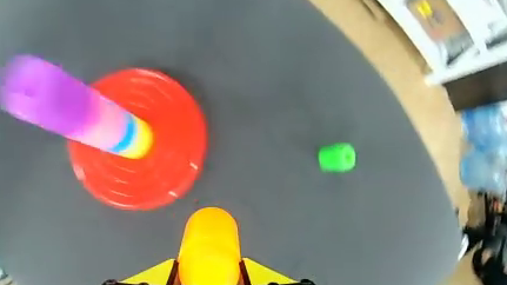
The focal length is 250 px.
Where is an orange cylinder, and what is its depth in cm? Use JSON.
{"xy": [208, 252], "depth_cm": 10.7}
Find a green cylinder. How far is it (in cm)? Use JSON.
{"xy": [337, 156], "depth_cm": 27.2}
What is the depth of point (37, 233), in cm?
29.5
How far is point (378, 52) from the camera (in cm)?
102.2
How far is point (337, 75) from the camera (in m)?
0.306
